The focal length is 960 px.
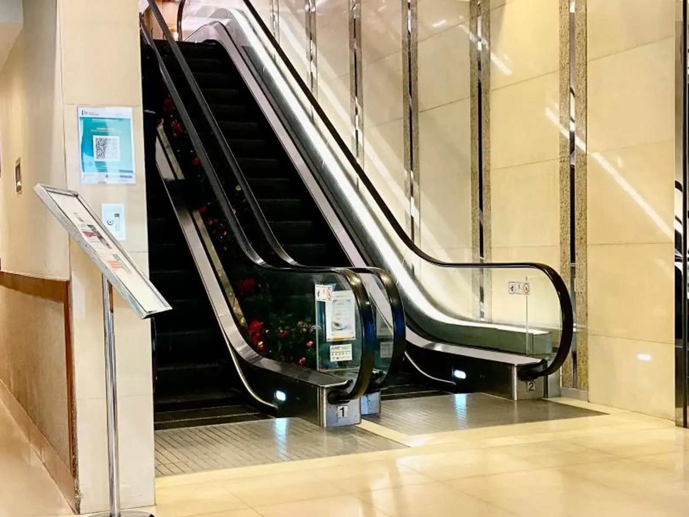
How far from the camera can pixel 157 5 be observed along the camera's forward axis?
11.9 metres

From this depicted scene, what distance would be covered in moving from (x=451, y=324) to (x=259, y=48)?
5046 millimetres

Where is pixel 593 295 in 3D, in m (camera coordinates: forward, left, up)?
(6.77, -1.77, -0.26)

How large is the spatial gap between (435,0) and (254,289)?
3426mm

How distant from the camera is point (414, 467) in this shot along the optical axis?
192 inches

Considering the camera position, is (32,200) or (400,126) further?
(400,126)

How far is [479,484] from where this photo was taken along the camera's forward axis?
14.7 ft

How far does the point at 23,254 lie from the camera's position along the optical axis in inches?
239

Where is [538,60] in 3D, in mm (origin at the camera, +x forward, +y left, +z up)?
(7360, -1476, 1500)

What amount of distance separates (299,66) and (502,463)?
680cm

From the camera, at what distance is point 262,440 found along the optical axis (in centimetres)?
557

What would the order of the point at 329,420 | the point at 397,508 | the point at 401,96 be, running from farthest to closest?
1. the point at 401,96
2. the point at 329,420
3. the point at 397,508

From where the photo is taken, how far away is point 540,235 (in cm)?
740

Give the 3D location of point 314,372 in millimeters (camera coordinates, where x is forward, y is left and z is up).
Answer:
(6176, 192, -735)

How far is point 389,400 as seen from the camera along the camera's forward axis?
22.9ft

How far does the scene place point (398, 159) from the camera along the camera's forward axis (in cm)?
936

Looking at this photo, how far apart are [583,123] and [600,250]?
0.92 metres

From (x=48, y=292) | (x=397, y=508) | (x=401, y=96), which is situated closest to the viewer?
(x=397, y=508)

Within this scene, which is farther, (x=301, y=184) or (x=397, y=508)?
(x=301, y=184)

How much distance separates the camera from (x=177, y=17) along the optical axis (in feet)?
47.0

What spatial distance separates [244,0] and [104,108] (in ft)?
26.7

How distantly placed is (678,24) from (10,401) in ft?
17.5

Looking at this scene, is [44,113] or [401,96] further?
[401,96]
